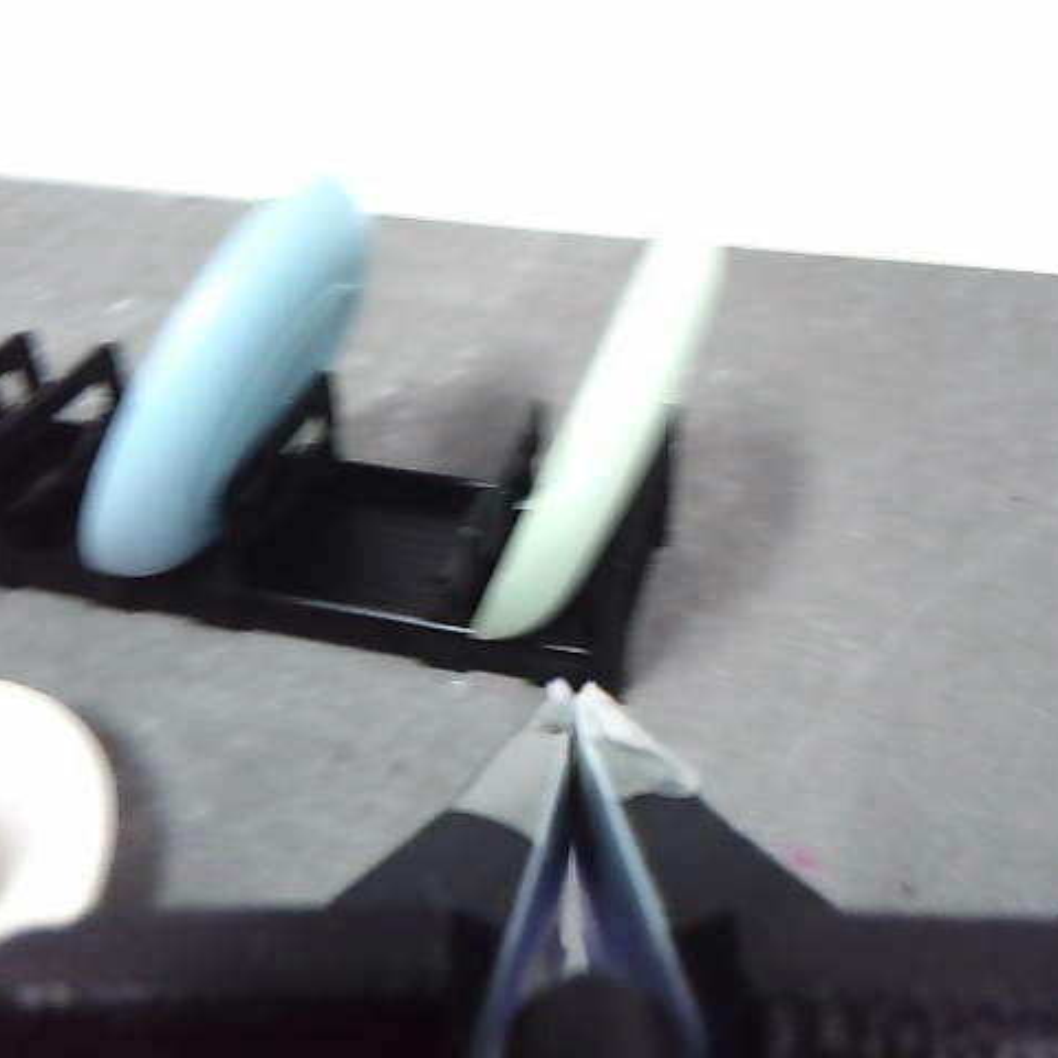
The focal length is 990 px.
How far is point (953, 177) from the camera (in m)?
0.715
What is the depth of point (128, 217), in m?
0.829
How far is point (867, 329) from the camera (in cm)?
67.1
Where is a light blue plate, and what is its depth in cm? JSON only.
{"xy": [261, 318], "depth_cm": 36.3}
